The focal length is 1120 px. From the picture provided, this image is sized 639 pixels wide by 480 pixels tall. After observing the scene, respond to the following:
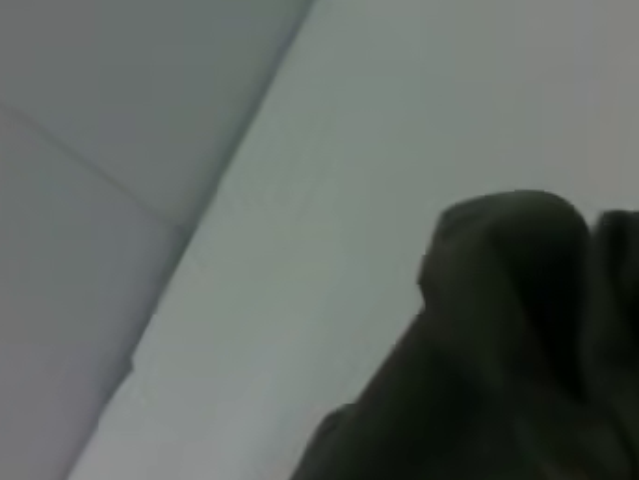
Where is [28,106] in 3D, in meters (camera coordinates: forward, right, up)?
(1.094, -0.288, 0.132)

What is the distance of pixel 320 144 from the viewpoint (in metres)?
0.93

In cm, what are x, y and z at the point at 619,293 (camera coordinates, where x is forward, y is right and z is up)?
(29.5, 7.6, -1.3)

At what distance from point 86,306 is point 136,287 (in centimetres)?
6.0

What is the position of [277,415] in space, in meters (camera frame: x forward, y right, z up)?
(0.630, -0.023, -0.098)

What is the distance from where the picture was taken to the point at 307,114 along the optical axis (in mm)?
1035

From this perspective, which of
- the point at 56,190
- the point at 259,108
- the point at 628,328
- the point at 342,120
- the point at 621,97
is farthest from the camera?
the point at 259,108

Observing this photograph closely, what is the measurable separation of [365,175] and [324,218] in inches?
1.76

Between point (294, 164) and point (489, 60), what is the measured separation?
0.969ft

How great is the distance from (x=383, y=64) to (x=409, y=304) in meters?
0.39

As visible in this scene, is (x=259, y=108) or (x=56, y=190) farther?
(x=259, y=108)

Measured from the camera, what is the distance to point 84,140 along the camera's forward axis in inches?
44.00

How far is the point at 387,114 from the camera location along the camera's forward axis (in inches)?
32.11

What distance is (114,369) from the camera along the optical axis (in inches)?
41.10

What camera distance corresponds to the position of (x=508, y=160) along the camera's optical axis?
0.58 metres

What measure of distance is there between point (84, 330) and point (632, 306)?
805 millimetres

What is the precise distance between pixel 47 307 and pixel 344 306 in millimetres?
463

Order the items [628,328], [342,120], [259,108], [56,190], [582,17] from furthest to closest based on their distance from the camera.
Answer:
[259,108]
[56,190]
[342,120]
[582,17]
[628,328]

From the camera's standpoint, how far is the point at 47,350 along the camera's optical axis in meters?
1.01

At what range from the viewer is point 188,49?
4.053ft

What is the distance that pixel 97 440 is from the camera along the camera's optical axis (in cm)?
96.5

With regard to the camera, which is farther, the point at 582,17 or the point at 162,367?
the point at 162,367

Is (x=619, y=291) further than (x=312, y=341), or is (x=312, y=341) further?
(x=312, y=341)
